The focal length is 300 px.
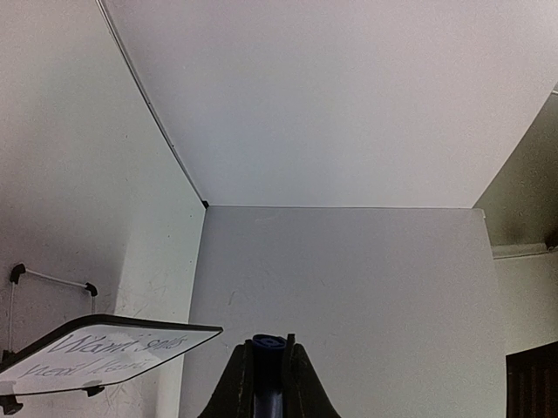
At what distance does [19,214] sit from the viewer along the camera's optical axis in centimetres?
25.6

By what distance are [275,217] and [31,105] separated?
2.556 feet

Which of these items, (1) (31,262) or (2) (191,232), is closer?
(1) (31,262)

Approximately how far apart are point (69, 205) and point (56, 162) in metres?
0.06

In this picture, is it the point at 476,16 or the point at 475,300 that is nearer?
the point at 476,16

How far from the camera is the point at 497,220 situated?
1005 mm

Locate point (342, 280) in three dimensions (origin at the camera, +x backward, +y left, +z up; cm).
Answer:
(-83.6, -20.7, -22.6)

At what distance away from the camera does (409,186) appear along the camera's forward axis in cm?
80.6

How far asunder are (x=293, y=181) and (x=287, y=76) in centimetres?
35.9

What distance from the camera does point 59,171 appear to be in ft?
1.07

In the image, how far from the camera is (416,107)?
1.822 ft

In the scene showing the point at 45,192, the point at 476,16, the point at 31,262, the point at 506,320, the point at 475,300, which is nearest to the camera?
the point at 31,262

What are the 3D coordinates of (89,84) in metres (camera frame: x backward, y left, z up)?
(-0.371, 0.279, 0.184)

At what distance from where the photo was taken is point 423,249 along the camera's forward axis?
84.7cm

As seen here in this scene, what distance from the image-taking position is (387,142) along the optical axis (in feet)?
2.16

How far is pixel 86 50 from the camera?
0.35 m

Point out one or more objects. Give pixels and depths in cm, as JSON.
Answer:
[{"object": "blue marker cap", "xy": [269, 342], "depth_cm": 9.0}, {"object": "whiteboard", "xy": [52, 370], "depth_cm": 17.6}]

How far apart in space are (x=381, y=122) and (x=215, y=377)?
30.51 inches
